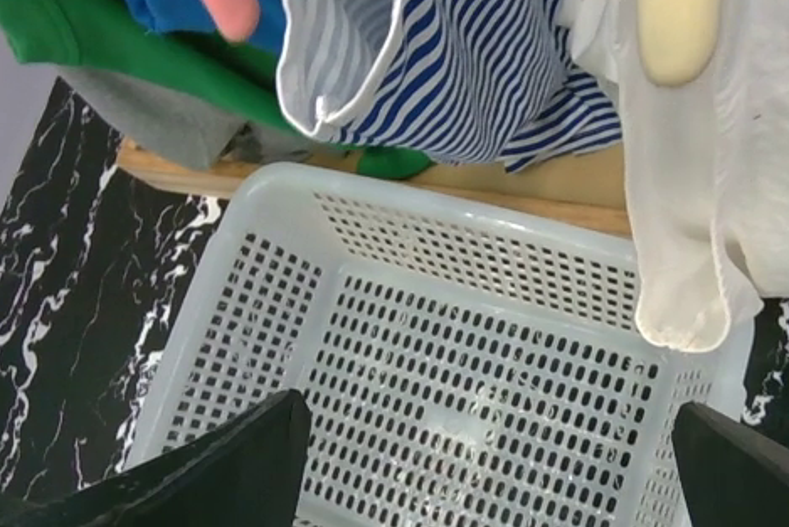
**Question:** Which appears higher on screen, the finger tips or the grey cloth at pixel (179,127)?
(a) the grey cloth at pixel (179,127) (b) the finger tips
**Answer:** a

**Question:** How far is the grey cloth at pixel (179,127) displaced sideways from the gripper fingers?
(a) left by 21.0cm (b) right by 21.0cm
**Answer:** a

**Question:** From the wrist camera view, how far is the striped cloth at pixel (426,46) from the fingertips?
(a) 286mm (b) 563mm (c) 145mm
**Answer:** c

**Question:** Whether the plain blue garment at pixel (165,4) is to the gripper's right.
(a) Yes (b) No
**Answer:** b

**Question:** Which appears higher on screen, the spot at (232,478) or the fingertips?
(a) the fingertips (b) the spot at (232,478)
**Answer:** a

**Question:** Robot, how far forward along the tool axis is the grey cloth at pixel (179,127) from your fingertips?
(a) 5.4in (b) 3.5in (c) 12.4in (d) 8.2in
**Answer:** c

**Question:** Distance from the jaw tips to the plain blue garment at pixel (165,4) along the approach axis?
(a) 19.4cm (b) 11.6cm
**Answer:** a

